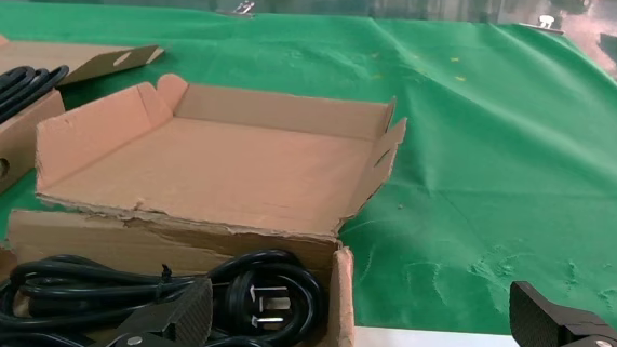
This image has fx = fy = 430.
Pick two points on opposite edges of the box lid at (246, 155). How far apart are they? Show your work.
Actual span ≈ 26.8 cm
Opposite edges: (38, 134), (391, 171)
Span in pixels = √((391 - 38)² + (171 - 134)²) = 355 px
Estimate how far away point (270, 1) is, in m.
3.05
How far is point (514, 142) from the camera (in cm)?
42.3
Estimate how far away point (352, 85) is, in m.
0.52
